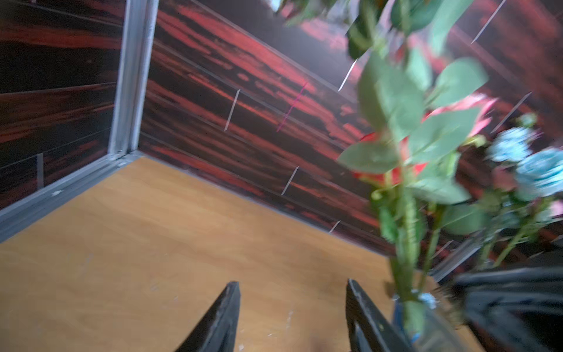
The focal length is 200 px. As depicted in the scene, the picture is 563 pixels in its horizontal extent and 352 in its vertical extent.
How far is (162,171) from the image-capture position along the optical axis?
1.743 feet

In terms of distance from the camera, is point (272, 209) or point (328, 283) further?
point (272, 209)

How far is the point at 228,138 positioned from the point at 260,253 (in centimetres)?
29.0

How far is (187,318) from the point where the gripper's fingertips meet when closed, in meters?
0.301

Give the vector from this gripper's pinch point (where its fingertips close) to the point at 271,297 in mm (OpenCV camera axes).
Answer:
(-34, 172, 299)

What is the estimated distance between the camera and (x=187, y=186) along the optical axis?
53.5 cm

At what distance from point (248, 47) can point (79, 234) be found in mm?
457

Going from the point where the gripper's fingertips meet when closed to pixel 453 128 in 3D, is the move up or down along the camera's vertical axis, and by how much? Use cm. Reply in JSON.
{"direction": "up", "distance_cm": 8.0}

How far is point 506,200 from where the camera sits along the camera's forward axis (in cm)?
48.2

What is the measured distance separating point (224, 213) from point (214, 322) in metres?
0.472

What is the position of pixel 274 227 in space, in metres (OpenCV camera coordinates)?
(-0.039, 0.132, 0.567)

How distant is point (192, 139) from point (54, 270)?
1.117 ft

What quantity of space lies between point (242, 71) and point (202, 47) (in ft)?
0.311

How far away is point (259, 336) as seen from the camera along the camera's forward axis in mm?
330

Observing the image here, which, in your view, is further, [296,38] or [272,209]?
[272,209]

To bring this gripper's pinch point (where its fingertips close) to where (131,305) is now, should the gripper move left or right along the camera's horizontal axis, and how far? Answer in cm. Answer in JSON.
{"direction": "left", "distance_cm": 22.7}

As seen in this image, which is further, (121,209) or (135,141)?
(135,141)

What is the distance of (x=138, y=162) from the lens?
51.6cm

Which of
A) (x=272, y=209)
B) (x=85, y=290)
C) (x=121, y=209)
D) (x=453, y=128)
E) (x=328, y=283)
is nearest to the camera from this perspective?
(x=453, y=128)

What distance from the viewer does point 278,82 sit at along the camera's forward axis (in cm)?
47.6

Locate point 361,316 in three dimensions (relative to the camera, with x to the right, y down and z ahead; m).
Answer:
(0.028, 0.049, 0.075)

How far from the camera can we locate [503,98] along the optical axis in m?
0.521

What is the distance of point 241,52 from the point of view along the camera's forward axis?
0.444 meters

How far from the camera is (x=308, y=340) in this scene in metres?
0.363

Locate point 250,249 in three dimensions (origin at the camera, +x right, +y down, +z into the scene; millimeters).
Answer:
(-88, 157, 464)

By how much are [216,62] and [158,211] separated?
338 mm

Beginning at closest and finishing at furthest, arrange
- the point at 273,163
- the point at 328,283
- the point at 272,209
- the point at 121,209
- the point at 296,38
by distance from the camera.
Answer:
the point at 121,209
the point at 296,38
the point at 328,283
the point at 273,163
the point at 272,209
